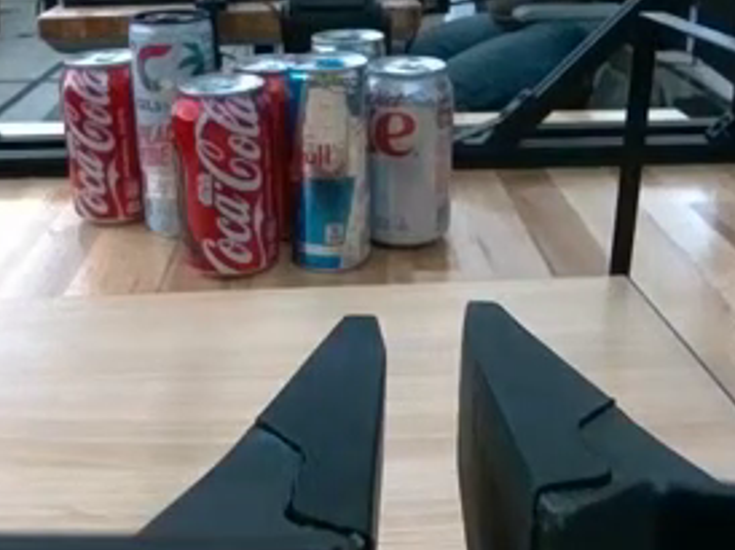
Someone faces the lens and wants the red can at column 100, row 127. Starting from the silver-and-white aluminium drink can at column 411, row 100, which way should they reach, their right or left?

Right.

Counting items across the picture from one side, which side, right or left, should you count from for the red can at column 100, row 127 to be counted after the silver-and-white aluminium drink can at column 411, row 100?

Right.

